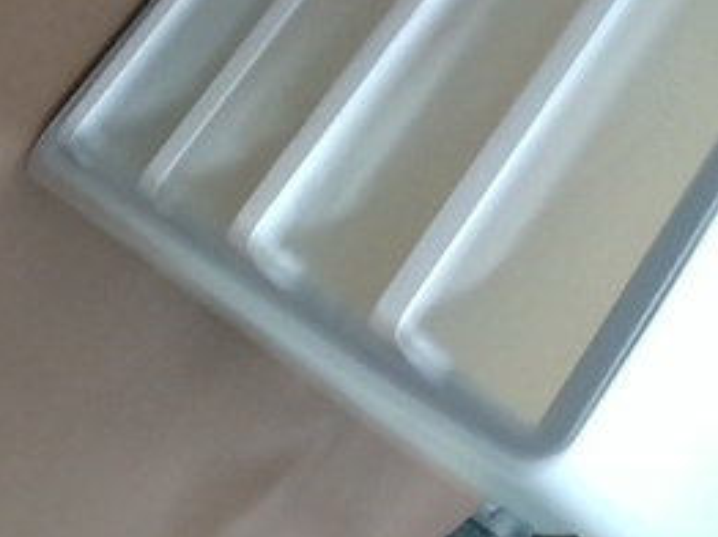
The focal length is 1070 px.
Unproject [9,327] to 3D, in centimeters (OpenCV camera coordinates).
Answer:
(-16.9, 2.8, 50.7)

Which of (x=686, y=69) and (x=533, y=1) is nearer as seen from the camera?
(x=686, y=69)

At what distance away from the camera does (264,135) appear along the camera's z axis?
1.422 feet

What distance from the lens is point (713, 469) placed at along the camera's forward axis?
15.12 inches

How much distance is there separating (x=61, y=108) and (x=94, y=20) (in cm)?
4.3

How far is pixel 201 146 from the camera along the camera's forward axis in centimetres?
42.6

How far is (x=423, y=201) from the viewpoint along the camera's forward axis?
0.38m

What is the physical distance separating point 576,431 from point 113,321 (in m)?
0.31

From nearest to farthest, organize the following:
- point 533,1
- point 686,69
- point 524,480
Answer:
point 524,480 → point 686,69 → point 533,1

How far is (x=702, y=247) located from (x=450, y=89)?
0.407ft

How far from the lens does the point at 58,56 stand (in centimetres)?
46.5

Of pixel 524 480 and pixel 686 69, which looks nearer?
pixel 524 480

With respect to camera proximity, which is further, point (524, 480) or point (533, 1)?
point (533, 1)

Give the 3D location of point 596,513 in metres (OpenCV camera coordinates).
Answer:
(0.069, 0.072, 0.328)

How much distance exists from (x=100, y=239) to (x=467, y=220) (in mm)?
247

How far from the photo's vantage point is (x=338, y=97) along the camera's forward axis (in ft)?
1.25

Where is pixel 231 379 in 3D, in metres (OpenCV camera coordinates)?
(-0.077, 0.065, 0.639)

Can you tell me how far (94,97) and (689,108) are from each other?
258 millimetres

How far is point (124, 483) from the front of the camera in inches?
23.98

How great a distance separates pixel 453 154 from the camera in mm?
383

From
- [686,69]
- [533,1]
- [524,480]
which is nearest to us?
[524,480]

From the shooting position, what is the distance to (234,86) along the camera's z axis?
425 millimetres

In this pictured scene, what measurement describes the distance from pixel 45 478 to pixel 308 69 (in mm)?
274
